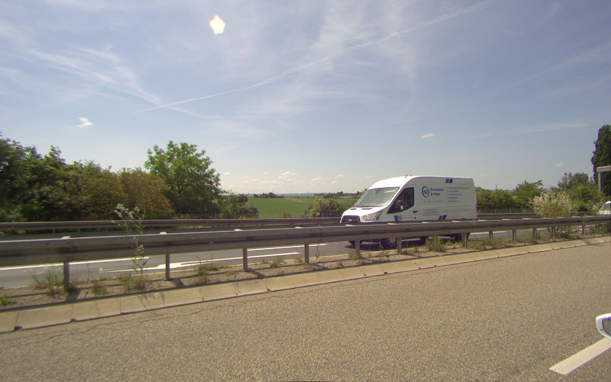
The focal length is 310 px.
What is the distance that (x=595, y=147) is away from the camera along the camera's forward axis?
1885 inches

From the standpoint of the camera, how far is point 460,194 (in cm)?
1204

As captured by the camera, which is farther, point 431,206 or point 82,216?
point 82,216

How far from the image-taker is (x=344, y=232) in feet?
21.6

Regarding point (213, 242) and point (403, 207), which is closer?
point (213, 242)

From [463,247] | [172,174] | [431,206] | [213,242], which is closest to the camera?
[213,242]

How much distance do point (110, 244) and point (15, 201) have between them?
16765 millimetres

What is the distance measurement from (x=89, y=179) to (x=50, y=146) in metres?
5.31

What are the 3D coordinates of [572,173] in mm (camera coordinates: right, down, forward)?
(43762, -3217, 51831)

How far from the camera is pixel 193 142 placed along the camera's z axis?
33509 millimetres

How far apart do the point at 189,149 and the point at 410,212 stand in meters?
28.6

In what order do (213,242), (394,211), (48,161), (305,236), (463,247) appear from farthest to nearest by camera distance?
1. (48,161)
2. (394,211)
3. (463,247)
4. (305,236)
5. (213,242)

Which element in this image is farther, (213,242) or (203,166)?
(203,166)

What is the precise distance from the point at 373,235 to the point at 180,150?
3002cm

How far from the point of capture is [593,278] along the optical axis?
19.2 ft

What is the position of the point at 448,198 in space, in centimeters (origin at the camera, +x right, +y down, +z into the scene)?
(522, 19, 1166)

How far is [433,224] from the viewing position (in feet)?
26.2

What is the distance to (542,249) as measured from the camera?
30.4 feet

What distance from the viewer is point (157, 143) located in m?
32.6

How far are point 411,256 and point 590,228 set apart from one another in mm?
12006

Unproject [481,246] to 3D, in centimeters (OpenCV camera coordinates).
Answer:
(476, 140, 858)

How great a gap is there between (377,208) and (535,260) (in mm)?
4423

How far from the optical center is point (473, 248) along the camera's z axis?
8.21m
